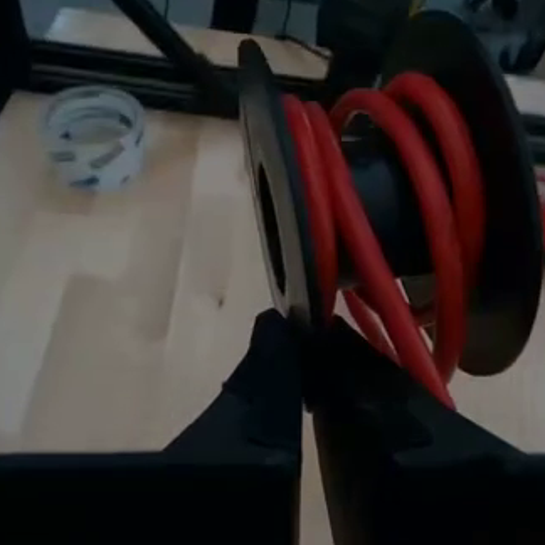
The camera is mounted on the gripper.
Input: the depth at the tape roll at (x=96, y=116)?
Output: Approximately 53.4 cm.
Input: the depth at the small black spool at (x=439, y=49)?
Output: Approximately 10.1 cm.
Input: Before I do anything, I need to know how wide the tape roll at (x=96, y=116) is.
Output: roughly 8.7 cm
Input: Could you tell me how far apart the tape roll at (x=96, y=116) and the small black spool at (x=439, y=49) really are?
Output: Around 48.0 cm.
